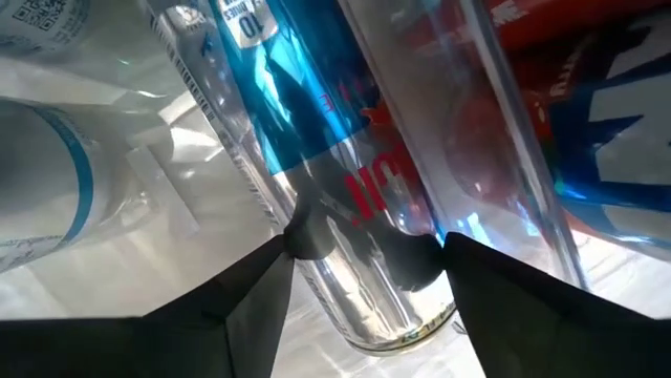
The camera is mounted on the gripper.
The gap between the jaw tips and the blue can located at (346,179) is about 3.2 centimetres.
